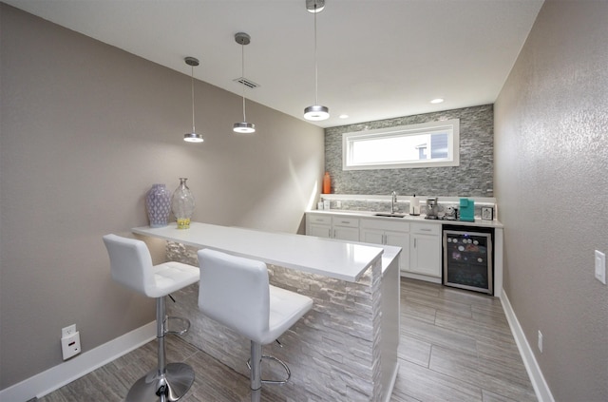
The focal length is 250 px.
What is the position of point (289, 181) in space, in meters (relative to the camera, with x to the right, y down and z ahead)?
(-0.24, -0.31, 4.12)

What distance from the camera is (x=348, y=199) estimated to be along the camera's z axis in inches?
191

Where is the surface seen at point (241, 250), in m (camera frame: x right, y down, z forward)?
(-0.37, 0.30, 1.53)

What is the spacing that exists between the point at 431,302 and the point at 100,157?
3597mm

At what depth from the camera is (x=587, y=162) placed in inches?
43.8

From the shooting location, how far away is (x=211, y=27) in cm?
183

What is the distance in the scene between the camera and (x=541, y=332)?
1.65 meters

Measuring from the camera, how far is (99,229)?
2025 millimetres

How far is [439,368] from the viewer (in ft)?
6.33

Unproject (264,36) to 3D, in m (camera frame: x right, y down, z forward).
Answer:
(-0.30, -1.25, 1.94)

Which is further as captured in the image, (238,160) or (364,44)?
(238,160)

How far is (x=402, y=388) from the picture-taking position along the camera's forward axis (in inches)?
68.7

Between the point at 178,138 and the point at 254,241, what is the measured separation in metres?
1.52

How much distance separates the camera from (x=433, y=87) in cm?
295

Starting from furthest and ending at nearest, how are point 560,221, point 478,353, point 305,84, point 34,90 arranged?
point 305,84 → point 478,353 → point 34,90 → point 560,221

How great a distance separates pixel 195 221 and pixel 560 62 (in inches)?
120

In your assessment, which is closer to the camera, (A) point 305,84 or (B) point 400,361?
(B) point 400,361

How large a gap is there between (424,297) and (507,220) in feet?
4.15

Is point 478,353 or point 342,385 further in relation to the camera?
point 478,353

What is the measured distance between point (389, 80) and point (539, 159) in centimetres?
159

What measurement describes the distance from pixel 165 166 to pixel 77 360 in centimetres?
166

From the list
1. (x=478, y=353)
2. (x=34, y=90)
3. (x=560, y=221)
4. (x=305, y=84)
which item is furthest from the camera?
(x=305, y=84)

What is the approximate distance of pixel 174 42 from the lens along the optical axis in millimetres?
2023
